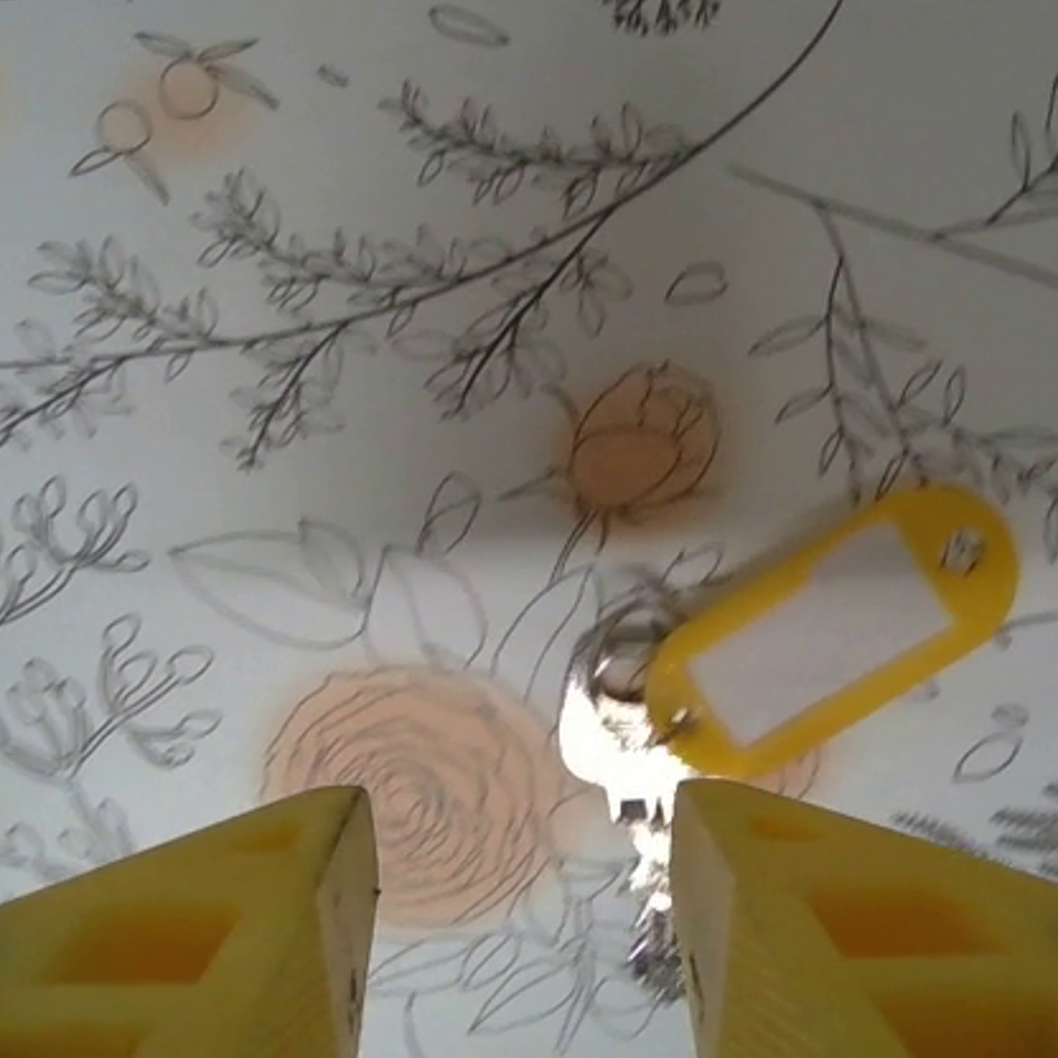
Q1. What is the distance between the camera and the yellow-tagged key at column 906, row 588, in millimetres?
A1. 122mm

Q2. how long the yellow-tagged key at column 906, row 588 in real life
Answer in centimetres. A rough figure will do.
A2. 5cm

